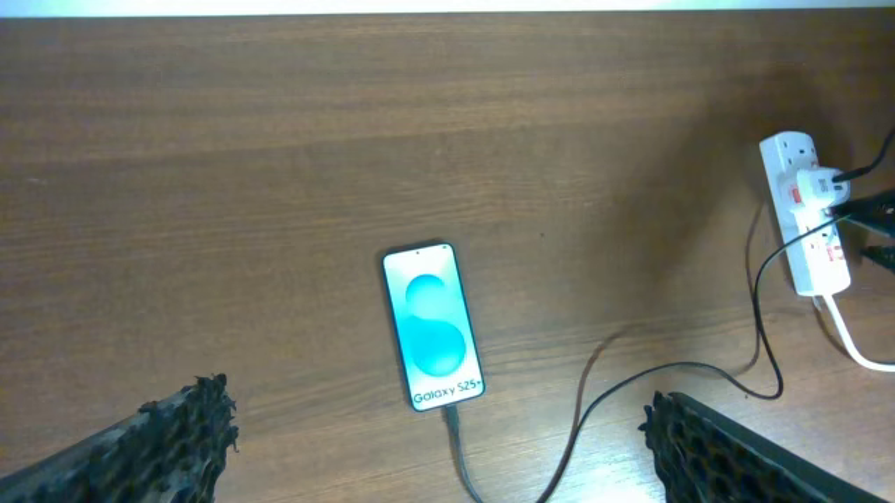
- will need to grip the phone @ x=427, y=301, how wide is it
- 7.5cm
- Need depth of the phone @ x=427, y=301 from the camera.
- 45.9cm
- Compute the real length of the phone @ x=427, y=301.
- 15.9cm
